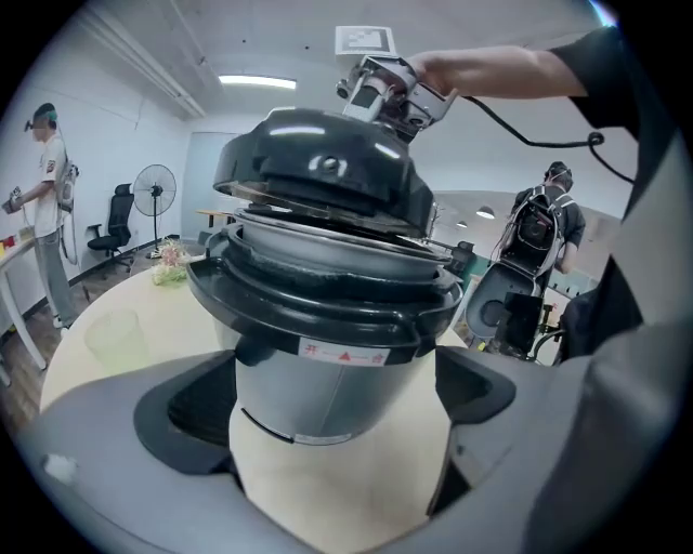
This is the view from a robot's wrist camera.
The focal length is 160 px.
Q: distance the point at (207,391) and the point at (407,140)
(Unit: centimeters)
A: 33.9 centimeters
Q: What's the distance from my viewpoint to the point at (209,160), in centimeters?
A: 245.2 centimeters
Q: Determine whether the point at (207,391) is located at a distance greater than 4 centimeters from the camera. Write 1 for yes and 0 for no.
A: 1
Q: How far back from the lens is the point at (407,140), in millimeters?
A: 189 millimeters
